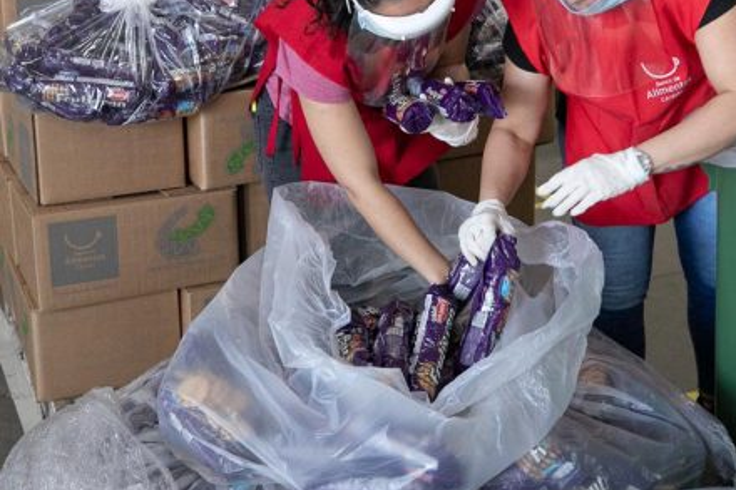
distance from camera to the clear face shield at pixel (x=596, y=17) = 2.5 m
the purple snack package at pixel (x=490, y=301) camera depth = 2.4 m
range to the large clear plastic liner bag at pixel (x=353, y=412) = 2.2 m
